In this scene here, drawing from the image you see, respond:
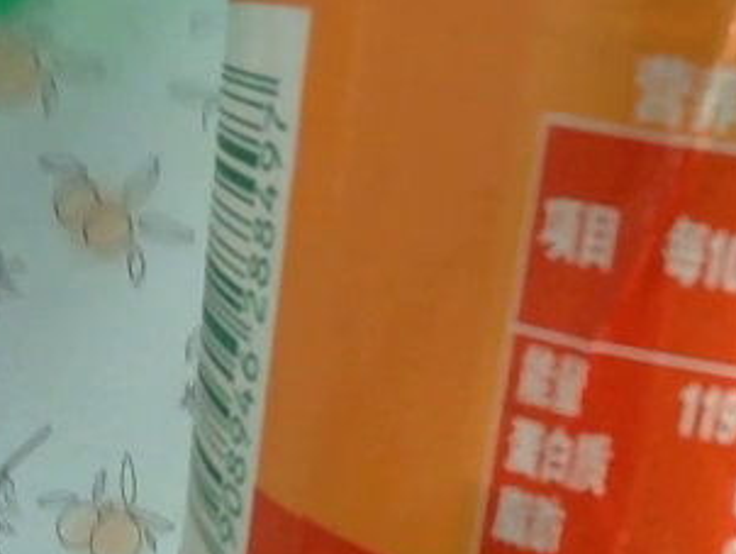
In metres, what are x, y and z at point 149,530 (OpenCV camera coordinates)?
(-0.043, 0.050, 0.199)

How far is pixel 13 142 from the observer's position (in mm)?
201

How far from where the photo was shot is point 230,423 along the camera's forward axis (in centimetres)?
6.2

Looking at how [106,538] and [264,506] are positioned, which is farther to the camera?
[106,538]

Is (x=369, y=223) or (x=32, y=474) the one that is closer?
(x=369, y=223)

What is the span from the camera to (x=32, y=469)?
199 millimetres

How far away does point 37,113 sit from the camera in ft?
0.66

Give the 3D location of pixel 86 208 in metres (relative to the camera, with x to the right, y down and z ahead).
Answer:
(-0.055, -0.014, 0.201)

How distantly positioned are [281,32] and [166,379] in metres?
0.15

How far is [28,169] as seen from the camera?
201 millimetres

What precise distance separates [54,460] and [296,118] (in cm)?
15.9

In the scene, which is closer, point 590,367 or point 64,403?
point 590,367

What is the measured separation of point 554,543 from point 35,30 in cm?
18.2

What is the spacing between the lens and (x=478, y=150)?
4.9 cm

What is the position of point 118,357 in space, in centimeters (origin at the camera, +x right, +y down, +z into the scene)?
(-4.9, 1.6, 20.0)

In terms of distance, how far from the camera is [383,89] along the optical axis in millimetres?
52

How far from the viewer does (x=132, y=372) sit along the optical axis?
0.656 feet

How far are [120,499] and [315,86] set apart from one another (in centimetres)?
16.0

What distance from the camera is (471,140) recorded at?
0.163 feet
